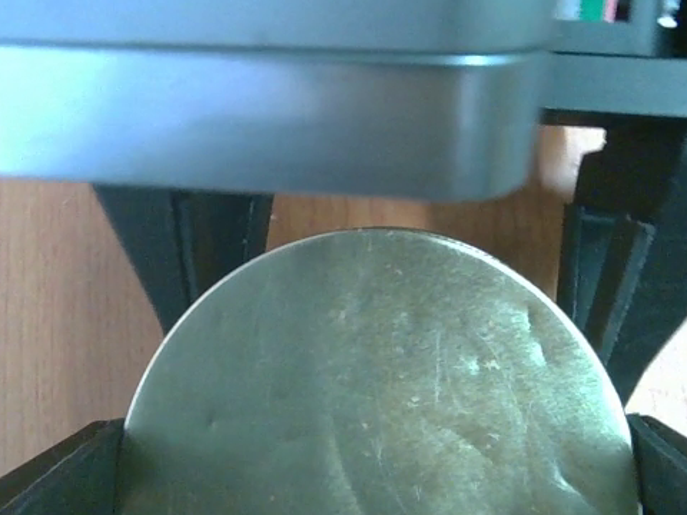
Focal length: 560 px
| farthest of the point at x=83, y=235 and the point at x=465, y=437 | The point at x=83, y=235. |
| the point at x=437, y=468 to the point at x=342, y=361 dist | 2.2 cm. |
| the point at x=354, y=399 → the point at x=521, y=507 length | 3.0 cm. |
